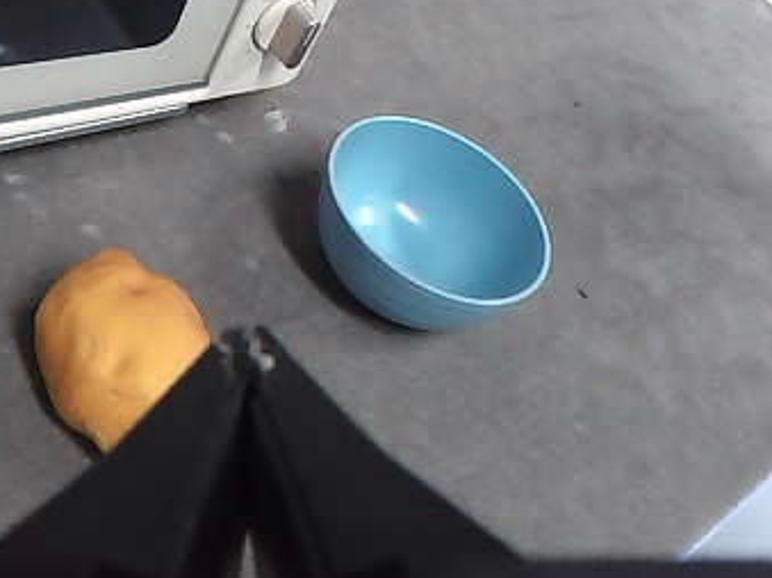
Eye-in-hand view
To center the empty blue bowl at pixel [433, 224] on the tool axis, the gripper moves 0.102 m to the right and 0.161 m down.
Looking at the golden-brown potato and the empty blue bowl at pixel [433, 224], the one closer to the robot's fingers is the golden-brown potato.
